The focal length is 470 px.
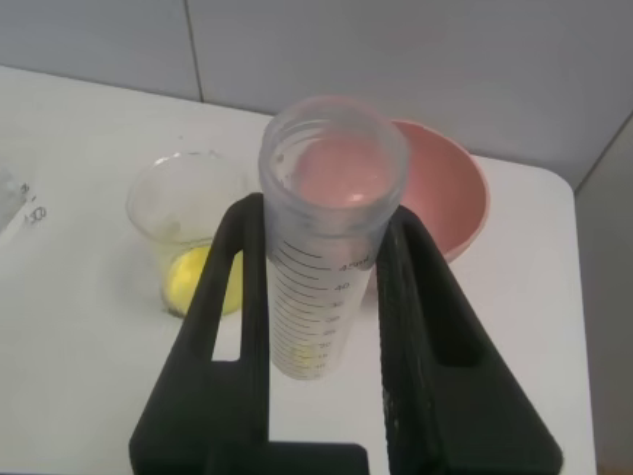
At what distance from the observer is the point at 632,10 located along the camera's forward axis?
36.1 centimetres

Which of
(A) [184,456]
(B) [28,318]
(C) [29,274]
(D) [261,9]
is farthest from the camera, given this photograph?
(D) [261,9]

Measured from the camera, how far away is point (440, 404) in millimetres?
74

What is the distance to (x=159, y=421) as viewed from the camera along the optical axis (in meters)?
0.069

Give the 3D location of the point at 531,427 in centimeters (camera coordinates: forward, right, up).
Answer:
(7.1, 3.1, -2.8)

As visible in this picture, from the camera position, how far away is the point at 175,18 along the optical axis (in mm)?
443

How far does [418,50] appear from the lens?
0.418 meters

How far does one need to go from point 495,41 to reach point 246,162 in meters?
0.242

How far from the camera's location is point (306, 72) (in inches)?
18.03

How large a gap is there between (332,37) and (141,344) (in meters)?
0.307

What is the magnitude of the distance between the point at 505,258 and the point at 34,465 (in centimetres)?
38.5

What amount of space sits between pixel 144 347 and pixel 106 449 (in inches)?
2.85

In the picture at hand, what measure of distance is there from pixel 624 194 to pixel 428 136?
0.228 m

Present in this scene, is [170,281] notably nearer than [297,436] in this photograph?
No

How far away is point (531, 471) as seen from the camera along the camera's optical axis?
0.216 ft

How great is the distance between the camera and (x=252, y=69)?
46.8cm

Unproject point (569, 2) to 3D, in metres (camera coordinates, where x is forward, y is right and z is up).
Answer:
(0.363, 0.188, 0.175)

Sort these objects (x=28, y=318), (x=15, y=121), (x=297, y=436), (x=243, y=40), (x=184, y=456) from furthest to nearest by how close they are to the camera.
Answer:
1. (x=15, y=121)
2. (x=243, y=40)
3. (x=28, y=318)
4. (x=297, y=436)
5. (x=184, y=456)

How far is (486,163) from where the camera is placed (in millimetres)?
483

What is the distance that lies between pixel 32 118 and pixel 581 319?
22.08 inches

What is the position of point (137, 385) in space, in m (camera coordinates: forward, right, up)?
(0.325, -0.127, -0.105)

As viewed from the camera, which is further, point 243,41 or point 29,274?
point 243,41
